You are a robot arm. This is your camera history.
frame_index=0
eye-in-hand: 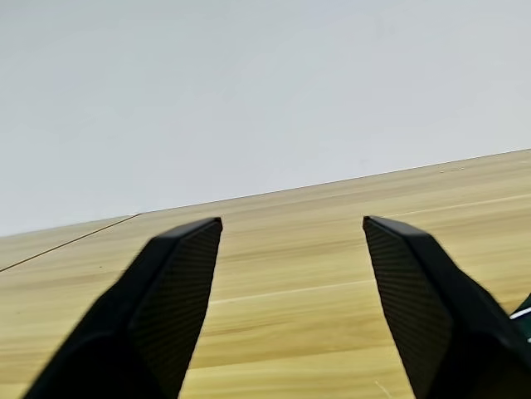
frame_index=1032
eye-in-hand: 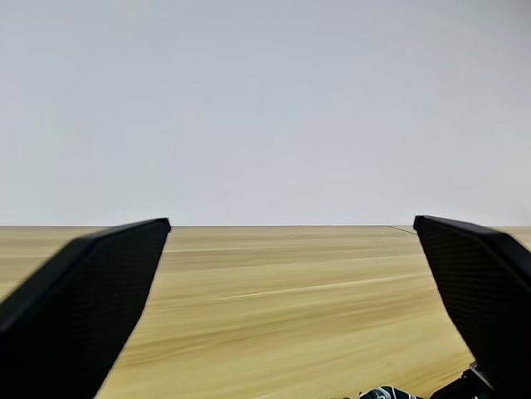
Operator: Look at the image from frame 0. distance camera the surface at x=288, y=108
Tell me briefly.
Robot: About 61.8 centimetres from the camera.
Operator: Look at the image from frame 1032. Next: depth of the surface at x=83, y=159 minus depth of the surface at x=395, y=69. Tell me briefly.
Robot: -19.3 centimetres, approximately.
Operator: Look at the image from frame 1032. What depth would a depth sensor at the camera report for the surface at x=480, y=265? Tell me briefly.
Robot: 6.6 centimetres, roughly.
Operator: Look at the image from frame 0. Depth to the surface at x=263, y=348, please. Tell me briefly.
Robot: 19.3 centimetres from the camera.
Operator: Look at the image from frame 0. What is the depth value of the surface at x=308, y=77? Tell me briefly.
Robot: 59.7 centimetres or so.
